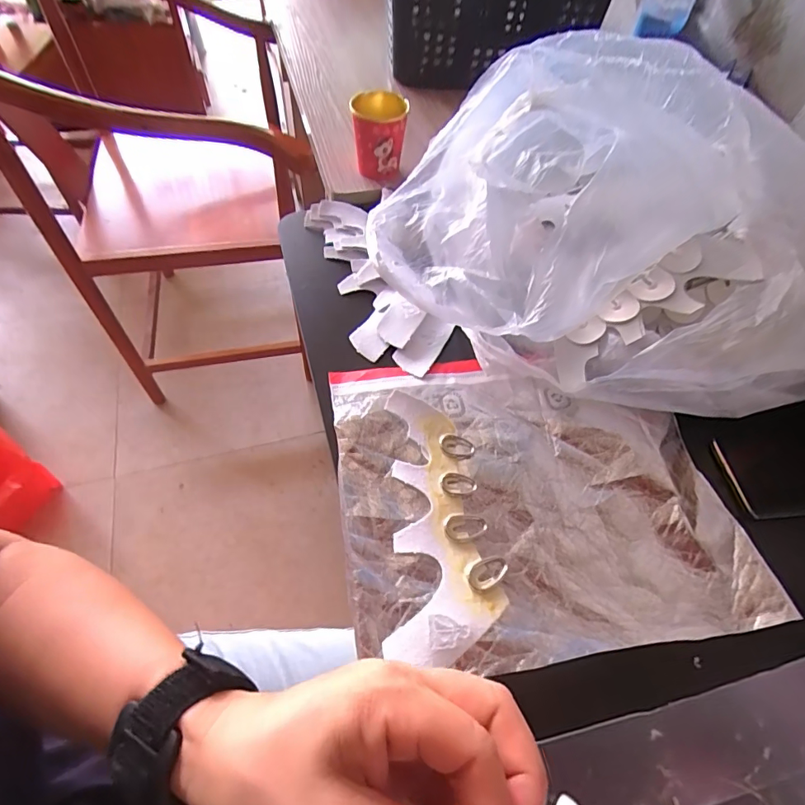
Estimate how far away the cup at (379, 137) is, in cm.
53.3
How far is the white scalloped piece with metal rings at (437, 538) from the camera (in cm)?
35.0
